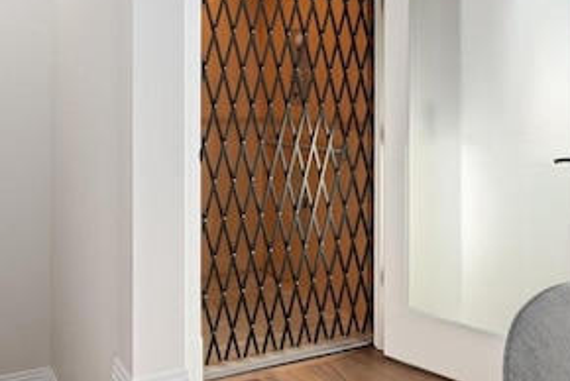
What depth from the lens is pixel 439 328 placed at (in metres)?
2.68

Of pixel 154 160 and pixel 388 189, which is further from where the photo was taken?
pixel 388 189

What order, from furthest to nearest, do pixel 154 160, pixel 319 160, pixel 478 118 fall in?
pixel 319 160 → pixel 478 118 → pixel 154 160

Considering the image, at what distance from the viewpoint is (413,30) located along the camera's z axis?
2.64 m

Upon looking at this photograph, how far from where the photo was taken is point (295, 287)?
3061 mm

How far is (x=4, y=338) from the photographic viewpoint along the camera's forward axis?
3298 millimetres

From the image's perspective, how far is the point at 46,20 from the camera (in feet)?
10.5

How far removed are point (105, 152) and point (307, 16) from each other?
42.7 inches

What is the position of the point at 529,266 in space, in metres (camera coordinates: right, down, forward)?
(0.85, 0.26, 2.48)

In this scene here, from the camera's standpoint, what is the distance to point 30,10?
316cm

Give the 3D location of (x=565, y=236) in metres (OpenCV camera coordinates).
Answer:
(0.93, 0.15, 2.35)

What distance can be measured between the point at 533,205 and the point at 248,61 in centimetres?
130

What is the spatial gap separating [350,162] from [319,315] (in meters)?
0.69

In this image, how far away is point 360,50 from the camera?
2.96 metres

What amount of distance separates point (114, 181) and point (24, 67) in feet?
4.05

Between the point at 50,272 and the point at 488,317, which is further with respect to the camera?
the point at 50,272

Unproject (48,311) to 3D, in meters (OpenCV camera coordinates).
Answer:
(-1.17, 0.59, 3.39)

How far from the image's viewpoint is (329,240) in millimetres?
3205

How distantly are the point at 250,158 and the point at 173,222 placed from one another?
0.81m

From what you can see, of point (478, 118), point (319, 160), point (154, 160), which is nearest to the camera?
point (154, 160)

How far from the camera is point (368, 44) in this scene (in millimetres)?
2938

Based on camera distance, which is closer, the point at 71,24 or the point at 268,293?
the point at 71,24

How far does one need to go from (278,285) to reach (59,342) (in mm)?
1073
